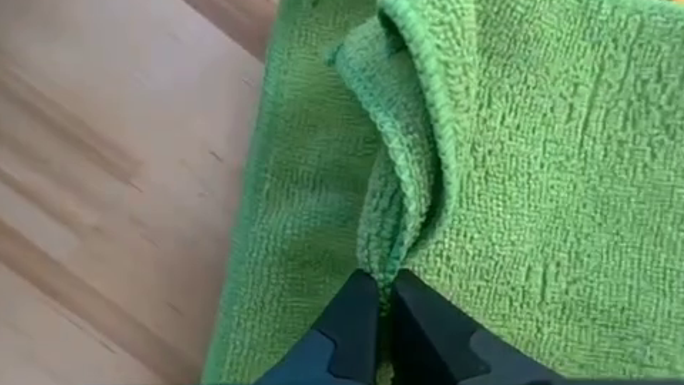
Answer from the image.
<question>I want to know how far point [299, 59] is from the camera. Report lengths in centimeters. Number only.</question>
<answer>13</answer>
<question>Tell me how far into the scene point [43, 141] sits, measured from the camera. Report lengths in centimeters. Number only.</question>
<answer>14</answer>
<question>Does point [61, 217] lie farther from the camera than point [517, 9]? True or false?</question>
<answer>True</answer>
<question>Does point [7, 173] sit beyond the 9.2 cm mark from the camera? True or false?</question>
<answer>True</answer>
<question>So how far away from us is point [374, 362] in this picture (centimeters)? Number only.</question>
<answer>7</answer>
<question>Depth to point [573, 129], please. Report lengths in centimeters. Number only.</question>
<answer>12</answer>
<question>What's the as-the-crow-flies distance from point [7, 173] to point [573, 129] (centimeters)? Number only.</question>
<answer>16</answer>
